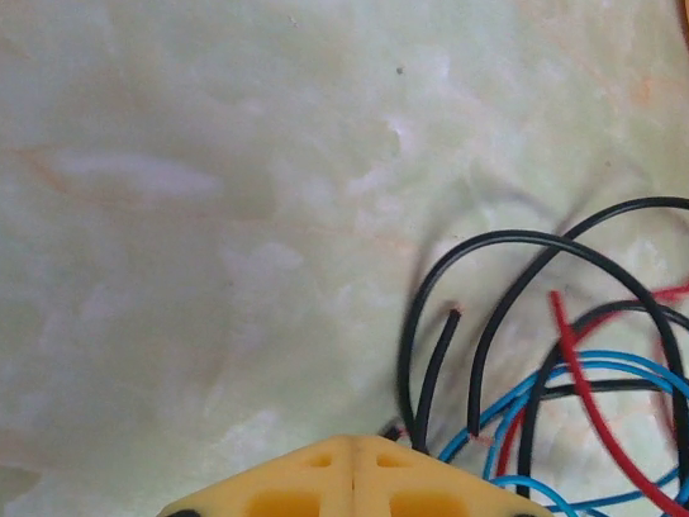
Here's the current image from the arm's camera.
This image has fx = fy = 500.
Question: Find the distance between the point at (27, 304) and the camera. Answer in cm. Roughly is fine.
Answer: 9 cm.

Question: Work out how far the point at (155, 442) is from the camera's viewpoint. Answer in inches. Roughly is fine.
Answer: 4 in.

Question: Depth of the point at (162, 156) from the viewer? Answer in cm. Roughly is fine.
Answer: 10 cm.

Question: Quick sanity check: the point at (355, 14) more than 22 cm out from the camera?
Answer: No.

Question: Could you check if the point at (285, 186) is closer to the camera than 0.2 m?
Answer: Yes.

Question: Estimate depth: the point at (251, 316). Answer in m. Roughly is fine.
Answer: 0.11 m.

